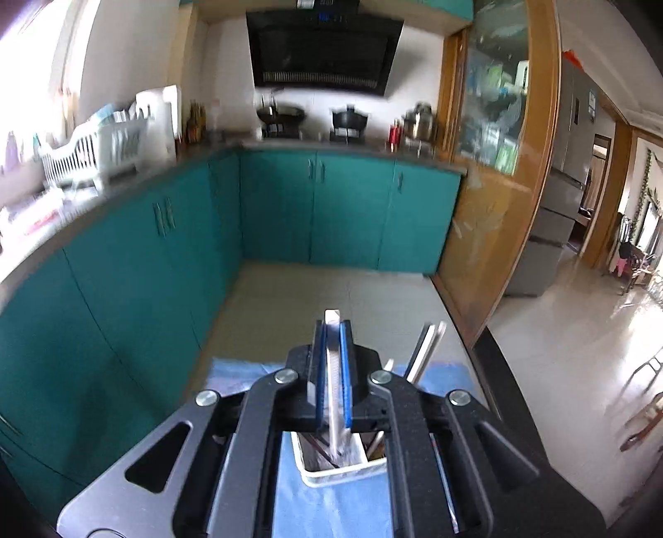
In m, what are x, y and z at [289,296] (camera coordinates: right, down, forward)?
(-0.230, 0.186, 1.377)

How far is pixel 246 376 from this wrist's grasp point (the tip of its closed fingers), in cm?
38.2

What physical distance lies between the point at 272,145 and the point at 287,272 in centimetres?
76.2

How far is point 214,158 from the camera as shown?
3.038 ft

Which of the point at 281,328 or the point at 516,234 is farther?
the point at 281,328

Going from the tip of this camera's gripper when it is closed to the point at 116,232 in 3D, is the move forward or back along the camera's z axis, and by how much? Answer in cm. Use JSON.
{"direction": "forward", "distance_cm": 29.9}

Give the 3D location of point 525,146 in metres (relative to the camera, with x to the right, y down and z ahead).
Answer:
(0.825, -0.495, 0.765)

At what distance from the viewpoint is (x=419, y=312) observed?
1.37 meters

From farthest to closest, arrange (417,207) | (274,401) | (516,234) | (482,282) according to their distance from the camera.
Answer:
1. (417,207)
2. (482,282)
3. (516,234)
4. (274,401)

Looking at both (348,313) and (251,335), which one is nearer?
(251,335)

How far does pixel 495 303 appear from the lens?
0.99 meters

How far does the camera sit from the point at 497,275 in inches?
38.94

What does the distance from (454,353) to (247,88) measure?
6.884ft

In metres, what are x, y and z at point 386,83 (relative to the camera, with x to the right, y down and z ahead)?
(0.387, -1.261, 1.440)

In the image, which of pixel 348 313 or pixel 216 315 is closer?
pixel 216 315

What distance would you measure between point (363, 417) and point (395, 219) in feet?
4.78

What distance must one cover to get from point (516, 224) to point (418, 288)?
2.616ft

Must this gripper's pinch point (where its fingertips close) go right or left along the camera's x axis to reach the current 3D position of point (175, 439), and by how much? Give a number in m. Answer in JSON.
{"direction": "left", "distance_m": 0.043}

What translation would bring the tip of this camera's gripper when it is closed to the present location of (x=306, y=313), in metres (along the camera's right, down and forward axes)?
(-0.128, 0.223, 1.158)

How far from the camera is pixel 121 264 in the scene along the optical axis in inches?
18.04

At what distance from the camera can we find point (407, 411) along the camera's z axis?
61 mm

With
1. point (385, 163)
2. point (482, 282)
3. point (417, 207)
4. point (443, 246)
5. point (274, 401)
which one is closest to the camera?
point (274, 401)

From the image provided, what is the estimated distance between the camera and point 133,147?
19.86 inches

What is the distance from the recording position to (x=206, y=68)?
127.9cm

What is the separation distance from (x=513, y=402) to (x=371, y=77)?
2.02 meters

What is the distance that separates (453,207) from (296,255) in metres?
1.01

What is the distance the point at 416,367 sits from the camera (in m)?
0.25
